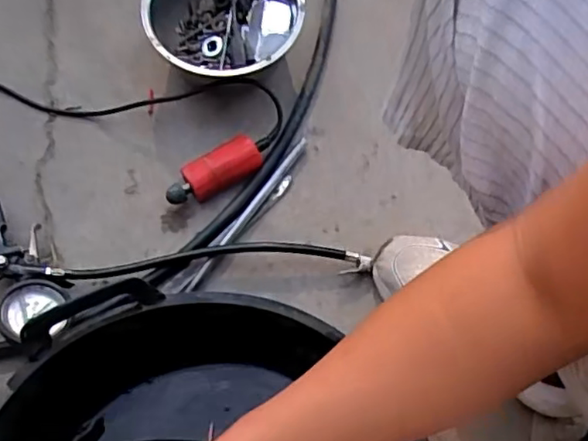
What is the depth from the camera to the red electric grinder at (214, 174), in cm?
70.7
